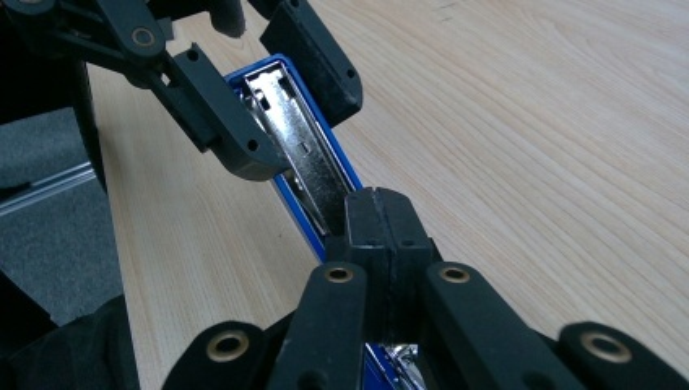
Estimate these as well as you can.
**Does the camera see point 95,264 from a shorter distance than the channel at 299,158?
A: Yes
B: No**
B

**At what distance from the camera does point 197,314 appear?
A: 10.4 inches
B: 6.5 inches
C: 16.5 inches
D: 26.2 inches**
B

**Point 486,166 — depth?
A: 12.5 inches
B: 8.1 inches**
B

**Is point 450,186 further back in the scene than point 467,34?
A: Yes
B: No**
B

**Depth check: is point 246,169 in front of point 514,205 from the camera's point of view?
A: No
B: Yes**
B

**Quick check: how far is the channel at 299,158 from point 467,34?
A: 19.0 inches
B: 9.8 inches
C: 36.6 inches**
B

